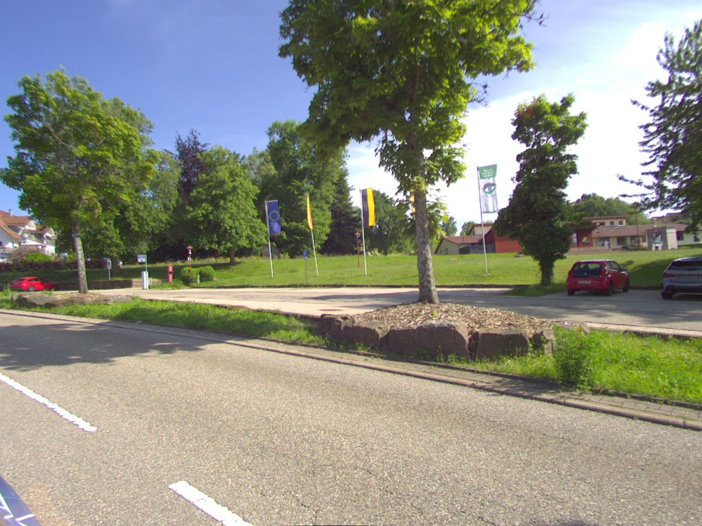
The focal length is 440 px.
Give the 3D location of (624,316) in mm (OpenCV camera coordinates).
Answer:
(7308, 1394, 11992)

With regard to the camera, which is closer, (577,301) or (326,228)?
(577,301)

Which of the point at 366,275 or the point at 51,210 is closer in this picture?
the point at 51,210

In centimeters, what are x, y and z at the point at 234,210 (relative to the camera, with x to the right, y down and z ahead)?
(-1358, -591, 5041)

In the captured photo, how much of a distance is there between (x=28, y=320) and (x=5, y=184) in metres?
6.82

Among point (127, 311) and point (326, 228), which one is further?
point (326, 228)

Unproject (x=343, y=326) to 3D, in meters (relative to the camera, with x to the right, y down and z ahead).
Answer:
(-0.14, 1.08, 7.67)

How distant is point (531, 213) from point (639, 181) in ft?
18.4

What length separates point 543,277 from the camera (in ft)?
84.8

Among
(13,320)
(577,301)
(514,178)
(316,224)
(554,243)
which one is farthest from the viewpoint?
(316,224)

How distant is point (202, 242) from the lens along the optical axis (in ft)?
155

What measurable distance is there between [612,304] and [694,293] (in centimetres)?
267

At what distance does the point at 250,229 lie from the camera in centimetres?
5305

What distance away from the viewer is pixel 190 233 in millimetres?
48351

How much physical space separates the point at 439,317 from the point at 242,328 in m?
4.45

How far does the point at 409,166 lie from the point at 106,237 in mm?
42419

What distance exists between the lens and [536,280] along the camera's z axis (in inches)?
1003

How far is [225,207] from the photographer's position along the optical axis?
48558 millimetres

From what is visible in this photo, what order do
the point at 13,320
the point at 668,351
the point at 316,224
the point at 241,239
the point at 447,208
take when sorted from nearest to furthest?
the point at 668,351, the point at 447,208, the point at 13,320, the point at 241,239, the point at 316,224

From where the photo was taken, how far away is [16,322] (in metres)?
12.9

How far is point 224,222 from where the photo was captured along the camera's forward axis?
47.2 m

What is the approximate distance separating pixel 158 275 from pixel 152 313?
40.9 metres

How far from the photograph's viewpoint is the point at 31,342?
9256mm
